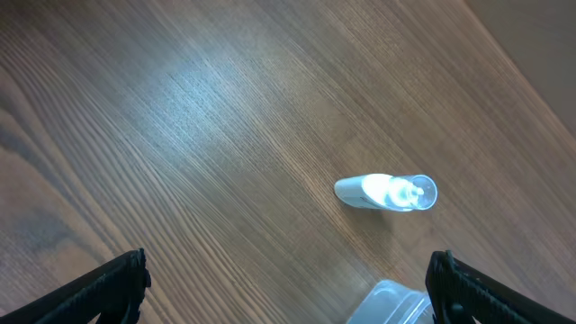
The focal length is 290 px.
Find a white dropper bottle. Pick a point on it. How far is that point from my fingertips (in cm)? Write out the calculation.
Where the fingertips would meet: pixel (286, 265), depth ≈ 9.5 cm
White dropper bottle: pixel (376, 190), depth ≈ 28.2 cm
Ahead = object depth − fingertip depth = 28.2 − 9.5 = 18.7 cm
Right of the fingertips ≈ 8.5 cm
Down from the fingertips ≈ -0.7 cm
Straight-line distance = √(ahead² + right² + down²) = √(18.7² + 8.5² + (-0.7)²) = 20.6 cm
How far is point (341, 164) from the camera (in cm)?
38.1
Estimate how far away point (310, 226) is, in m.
0.363
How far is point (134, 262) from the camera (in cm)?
8.9
